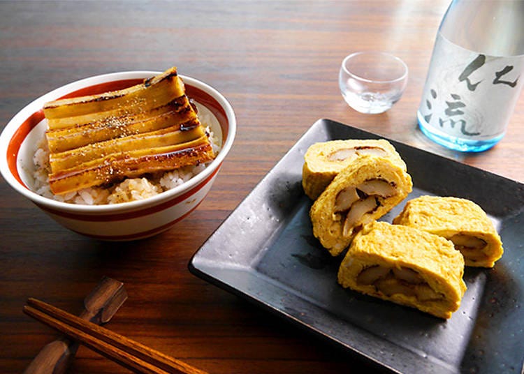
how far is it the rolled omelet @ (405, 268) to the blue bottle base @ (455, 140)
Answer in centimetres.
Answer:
Best guess: 16.8 centimeters.
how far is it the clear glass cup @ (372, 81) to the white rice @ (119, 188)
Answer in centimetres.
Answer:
Best guess: 25.1 centimeters.
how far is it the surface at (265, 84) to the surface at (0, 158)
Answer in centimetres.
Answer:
Best guess: 26.0 centimeters.
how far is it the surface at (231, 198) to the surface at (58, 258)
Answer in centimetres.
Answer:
Best guess: 11.6 centimeters.
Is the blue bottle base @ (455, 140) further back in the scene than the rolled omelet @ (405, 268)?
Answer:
yes
